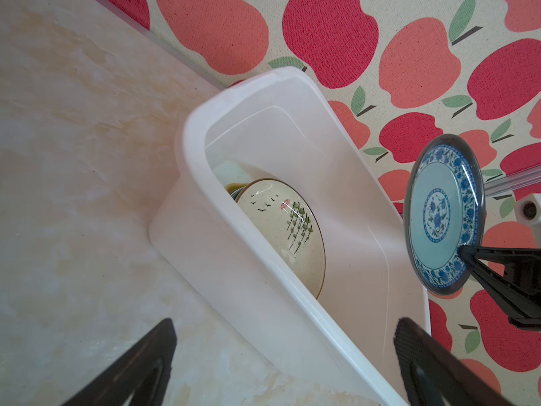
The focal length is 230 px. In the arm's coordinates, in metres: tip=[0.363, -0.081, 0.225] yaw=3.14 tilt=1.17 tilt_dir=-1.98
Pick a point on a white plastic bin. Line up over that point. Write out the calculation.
White plastic bin: at (267, 129)
Going straight down, the gripper lands at: (142, 338)
Error right in the picture ≈ 0.064 m
Error up in the picture ≈ 0.241 m
Picture right, in the arm's axes = (cos(yaw), sin(yaw)) = (cos(3.14), sin(3.14)) = (-1.000, 0.002)
Picture up, in the arm's axes = (-sin(yaw), cos(yaw)) = (-0.002, -1.000)
Move = error right × picture right + error up × picture up = 0.064 × (-1.000, 0.002) + 0.241 × (-0.002, -1.000) = (-0.064, -0.241) m
Target = tip + move = (0.363, -0.081) + (-0.064, -0.241) = (0.299, -0.322) m
Distance to move = √((-0.064)² + (-0.241)²) = 0.249 m
Lined up already (within 0.02 m)? 0.249 ≥ 0.02, so no
